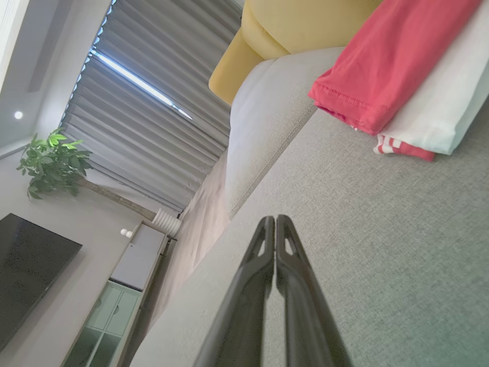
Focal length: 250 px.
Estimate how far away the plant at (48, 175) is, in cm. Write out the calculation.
Physical span: about 78.6 cm
Edges: (37, 198), (68, 139)
Span in the image = sqrt((68 - 37)^2 + (198 - 139)^2) = 67 px
Distance = focal length * physical span / span in the image = 250 * 78.6 / 67 = 293.3 cm
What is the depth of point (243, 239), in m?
0.352
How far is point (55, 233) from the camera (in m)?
2.500
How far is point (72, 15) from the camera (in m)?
2.781
